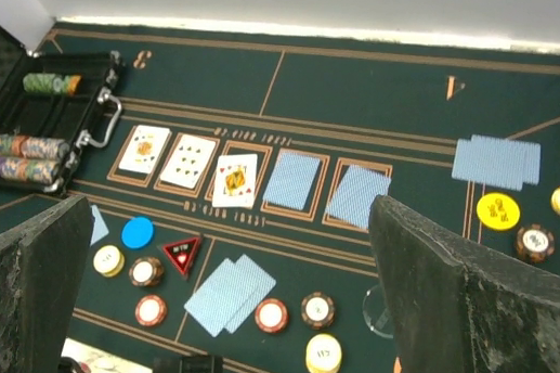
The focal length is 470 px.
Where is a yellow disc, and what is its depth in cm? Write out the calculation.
Pixel: (496, 207)
Edges: (477, 211), (519, 211)
Apparent span = 519 − 477 = 42 px
Real span ≈ 5.2 cm
Depth = focal length × real span / apparent span = 470 × 5.2 / 42 = 58.2 cm
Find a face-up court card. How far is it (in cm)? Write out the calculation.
Pixel: (234, 179)
Edges: (216, 179), (255, 181)
Apparent span = √((255 − 216)² + (181 − 179)²) = 39 px
Real span ≈ 6.2 cm
Depth = focal length × real span / apparent span = 470 × 6.2 / 39 = 74.7 cm
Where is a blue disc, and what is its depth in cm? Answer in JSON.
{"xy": [139, 228], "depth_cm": 71.3}
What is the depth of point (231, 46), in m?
0.892
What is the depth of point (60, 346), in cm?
12.4
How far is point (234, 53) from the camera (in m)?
0.880
